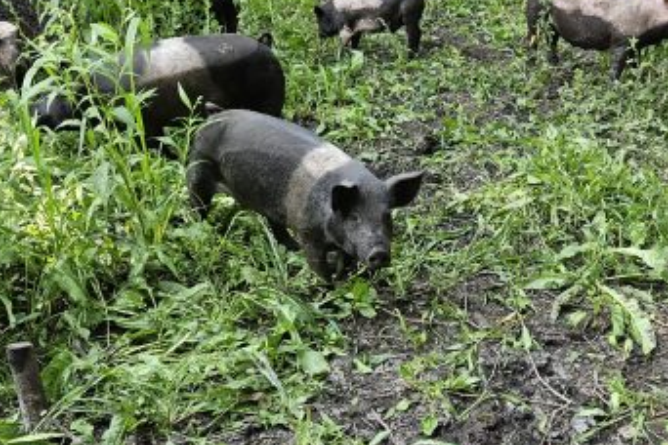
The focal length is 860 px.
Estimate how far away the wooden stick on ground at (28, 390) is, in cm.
282.8
